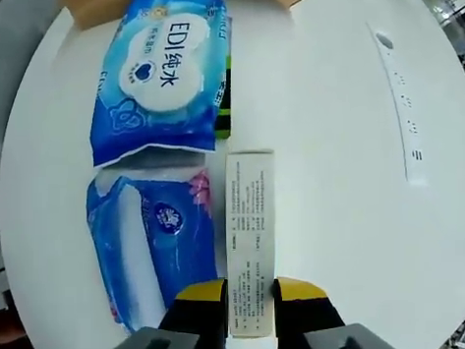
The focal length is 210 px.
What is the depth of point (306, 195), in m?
0.18
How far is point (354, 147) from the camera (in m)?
0.20
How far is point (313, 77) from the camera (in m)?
0.20
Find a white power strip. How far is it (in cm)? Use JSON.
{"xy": [399, 105], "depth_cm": 22.3}
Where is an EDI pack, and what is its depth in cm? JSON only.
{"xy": [167, 75], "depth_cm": 13.4}
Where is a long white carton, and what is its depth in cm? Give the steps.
Pixel: (251, 211)
Edges: (226, 244), (274, 244)
Apparent size = 274 - 226 = 48 px
Real size ≈ 2.7 cm
Depth = focal length · real size / apparent size = 210 · 2.7 / 48 = 11.8 cm
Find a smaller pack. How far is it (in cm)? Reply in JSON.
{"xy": [152, 251], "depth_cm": 10.6}
